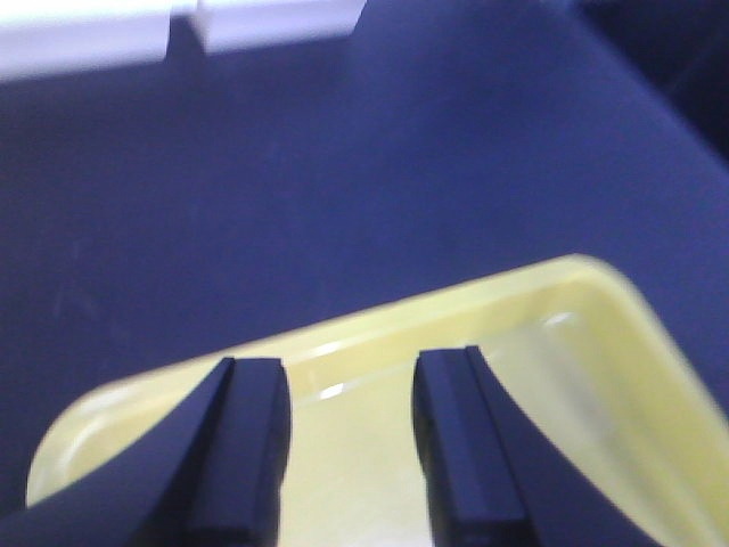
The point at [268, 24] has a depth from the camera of 0.42 m.
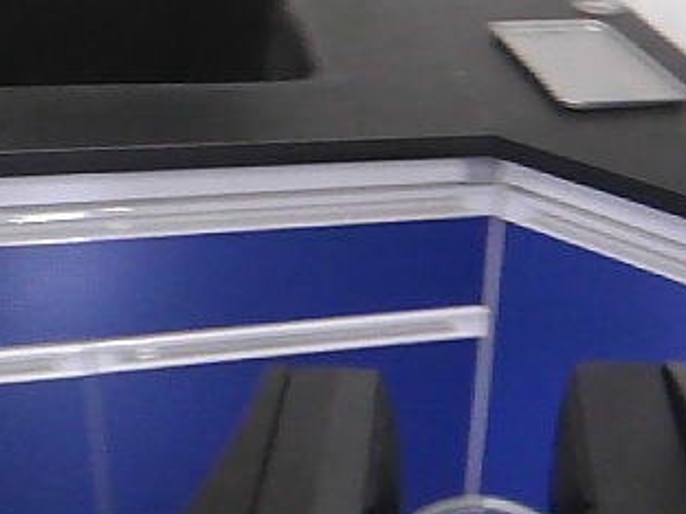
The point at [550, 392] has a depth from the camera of 1.11 m.
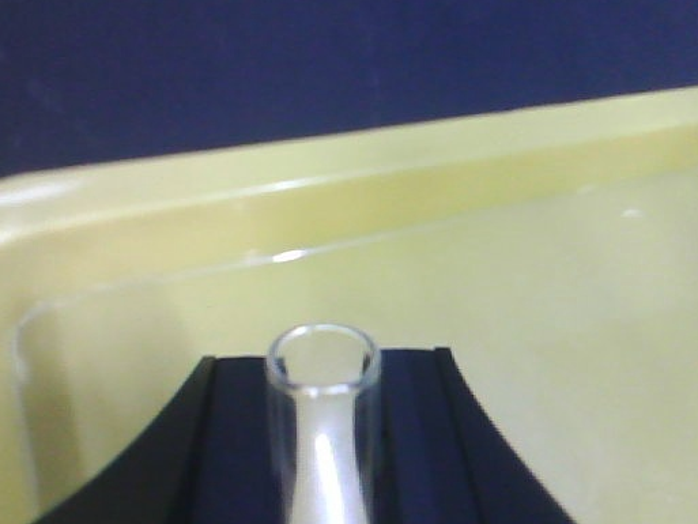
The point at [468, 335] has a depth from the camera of 0.23 m.
